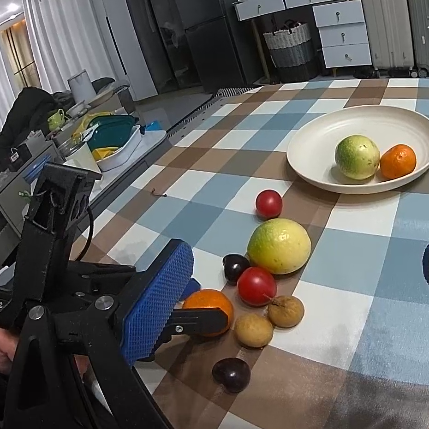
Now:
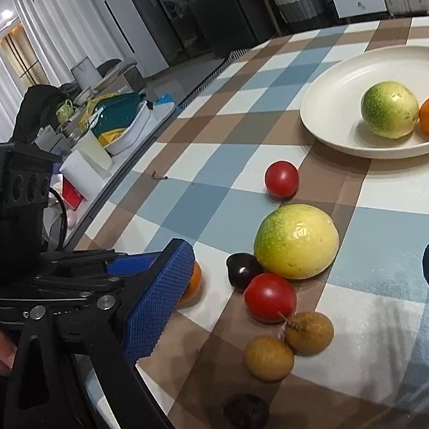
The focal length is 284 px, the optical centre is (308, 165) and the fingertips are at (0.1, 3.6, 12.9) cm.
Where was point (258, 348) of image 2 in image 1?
[245, 321]
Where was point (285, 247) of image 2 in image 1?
[272, 246]
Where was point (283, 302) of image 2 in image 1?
[267, 288]
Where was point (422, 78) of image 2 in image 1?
[387, 133]
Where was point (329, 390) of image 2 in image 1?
[301, 358]
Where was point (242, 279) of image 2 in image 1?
[235, 273]
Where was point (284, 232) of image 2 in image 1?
[272, 235]
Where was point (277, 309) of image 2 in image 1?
[262, 292]
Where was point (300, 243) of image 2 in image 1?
[283, 244]
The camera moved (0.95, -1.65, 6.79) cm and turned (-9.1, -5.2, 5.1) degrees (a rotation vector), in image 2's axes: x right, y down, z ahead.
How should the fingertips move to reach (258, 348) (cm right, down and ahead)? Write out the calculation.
In image 1: (245, 321)
Lens distortion: too large to triangulate
Depth by eye ≈ 13.0 cm
Right of the camera ≈ -2.7 cm
Down from the camera ≈ 10.0 cm
Offset = (right, down, depth) − fingertips = (-2.7, 10.0, 13.0) − (0.1, 3.6, 12.9) = (-2.8, 6.4, 0.1) cm
Between the fingers? no
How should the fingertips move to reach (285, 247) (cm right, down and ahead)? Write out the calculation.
In image 1: (272, 246)
Lens distortion: small
Corrected for the turn = (272, 246) rotated by (9.1, 5.2, -5.1) degrees = (304, 200)
Parallax in y = 200 − 247 = -47 px
Pixels from centre = 200 − 165 = 35 px
Depth = (focal length × move down − pixels from centre × move ahead) ÷ parallax = (284 × (-1.65) − 35 × 6.79) ÷ (-47) = (-468.6 − 237.65) ÷ (-47) = -706.25 ÷ (-47) = 15.0 cm
Right of the camera ≈ -1.2 cm
Down from the camera ≈ 4.5 cm
Offset = (right, down, depth) − fingertips = (-1.2, 4.5, 15.0) − (0.1, 3.6, 12.9) = (-1.3, 0.9, 2.1) cm
Between the fingers? no
